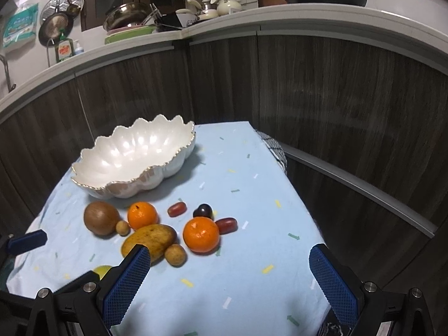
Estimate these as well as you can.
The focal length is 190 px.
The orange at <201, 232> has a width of 4 cm.
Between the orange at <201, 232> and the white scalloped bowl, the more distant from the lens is the white scalloped bowl.
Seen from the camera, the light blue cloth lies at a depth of 17 cm.
